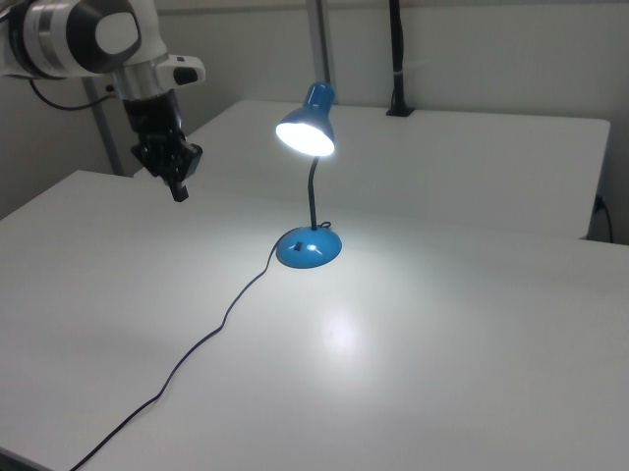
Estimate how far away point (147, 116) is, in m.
0.848
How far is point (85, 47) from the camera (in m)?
0.707
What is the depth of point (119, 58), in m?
0.747
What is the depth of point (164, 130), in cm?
86.5
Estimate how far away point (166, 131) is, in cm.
87.6
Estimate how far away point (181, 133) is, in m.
0.887
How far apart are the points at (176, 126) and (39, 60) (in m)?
0.204
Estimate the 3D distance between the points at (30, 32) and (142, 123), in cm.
18.6
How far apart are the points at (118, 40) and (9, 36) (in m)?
0.133
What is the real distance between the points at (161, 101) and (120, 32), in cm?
12.7
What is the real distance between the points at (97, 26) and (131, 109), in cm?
15.7
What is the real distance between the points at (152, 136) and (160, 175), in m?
0.066
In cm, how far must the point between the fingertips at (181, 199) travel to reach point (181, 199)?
1.3
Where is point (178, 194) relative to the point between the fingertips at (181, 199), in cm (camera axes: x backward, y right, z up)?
2.0, 0.0, 0.7
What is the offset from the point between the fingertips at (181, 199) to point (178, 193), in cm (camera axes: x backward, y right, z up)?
2.0, 0.0, 0.8
